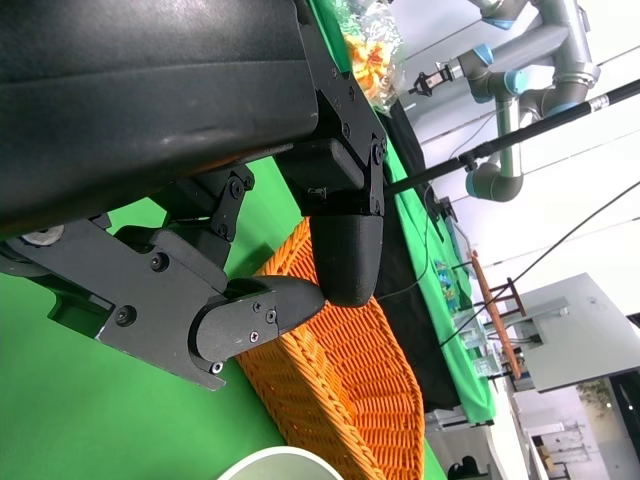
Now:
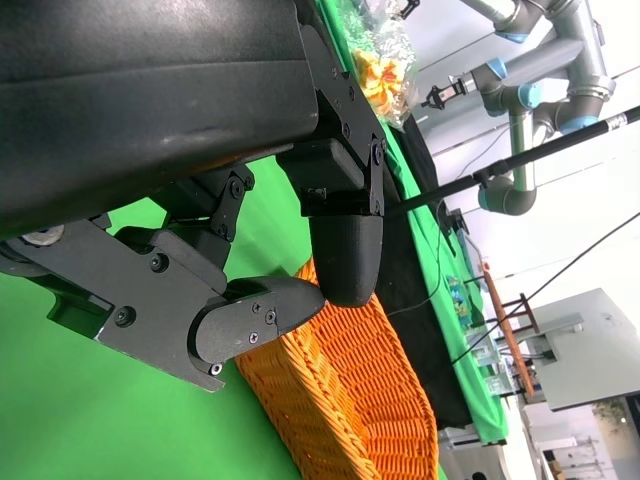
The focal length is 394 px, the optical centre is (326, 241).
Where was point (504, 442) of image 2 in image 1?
[491, 422]
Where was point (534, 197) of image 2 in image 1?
[521, 184]
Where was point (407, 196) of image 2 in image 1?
[394, 179]
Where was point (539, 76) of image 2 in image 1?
[525, 63]
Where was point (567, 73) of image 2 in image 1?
[553, 60]
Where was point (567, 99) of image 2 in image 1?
[553, 86]
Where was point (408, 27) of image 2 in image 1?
[394, 11]
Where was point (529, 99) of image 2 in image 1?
[515, 85]
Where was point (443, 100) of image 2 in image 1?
[430, 87]
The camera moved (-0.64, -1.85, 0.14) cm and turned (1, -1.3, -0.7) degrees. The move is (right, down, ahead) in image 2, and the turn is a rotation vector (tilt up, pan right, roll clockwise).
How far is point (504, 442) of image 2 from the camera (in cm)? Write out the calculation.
Match in image 1: (491, 422)
Lens distortion: small
Corrected for the turn = (491, 422) rotated by (-1, 1.3, 0.7) degrees = (501, 434)
Disparity in y = 434 - 442 = -8 px, too small to triangulate
Estimated depth ≈ 101.7 cm
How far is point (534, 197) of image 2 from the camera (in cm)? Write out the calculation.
Match in image 1: (521, 184)
Lens distortion: small
Corrected for the turn = (521, 184) rotated by (-1, 1.3, 0.7) degrees = (532, 193)
Disparity in y = 193 - 197 = -4 px, too small to triangulate
Estimated depth ≈ 142.3 cm
